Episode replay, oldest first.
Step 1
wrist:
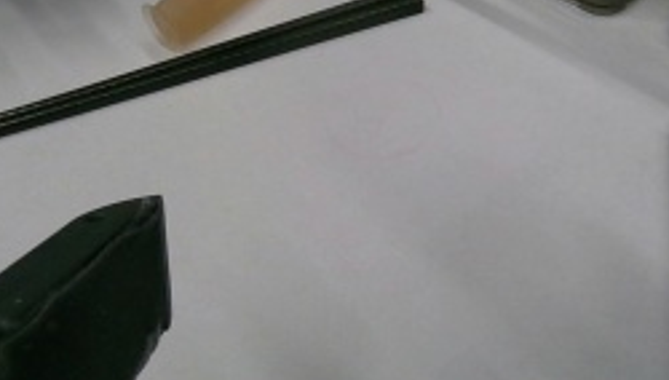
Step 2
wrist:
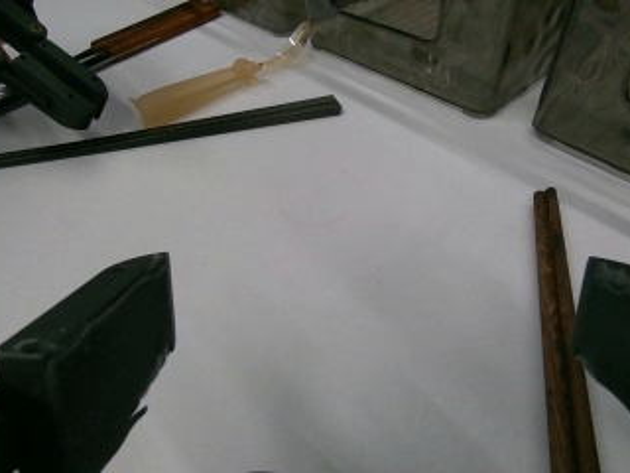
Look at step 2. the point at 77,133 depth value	26.8cm
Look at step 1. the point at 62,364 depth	6.4cm
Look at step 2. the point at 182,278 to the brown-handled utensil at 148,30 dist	25.4cm
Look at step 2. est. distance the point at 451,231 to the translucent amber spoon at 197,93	17.3cm
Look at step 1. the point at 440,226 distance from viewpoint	16.8cm
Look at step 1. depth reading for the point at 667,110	18.1cm
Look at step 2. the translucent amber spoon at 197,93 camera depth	25.8cm
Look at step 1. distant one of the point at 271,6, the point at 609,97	The point at 271,6
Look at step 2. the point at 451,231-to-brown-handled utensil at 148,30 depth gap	16.4cm
